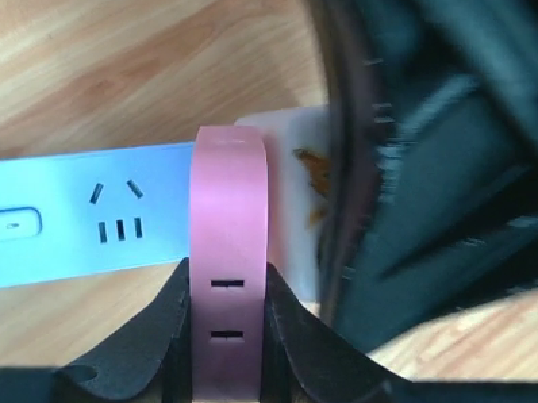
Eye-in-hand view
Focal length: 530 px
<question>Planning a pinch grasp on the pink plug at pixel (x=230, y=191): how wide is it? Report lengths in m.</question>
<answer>It's about 0.016 metres across.</answer>
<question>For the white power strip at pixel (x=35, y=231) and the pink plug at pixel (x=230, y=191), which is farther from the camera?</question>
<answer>The white power strip, by depth.</answer>
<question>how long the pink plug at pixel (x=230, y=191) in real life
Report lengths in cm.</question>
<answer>My estimate is 6.5 centimetres.</answer>
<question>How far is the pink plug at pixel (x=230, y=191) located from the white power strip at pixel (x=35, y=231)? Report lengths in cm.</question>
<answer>Around 9.8 centimetres.</answer>
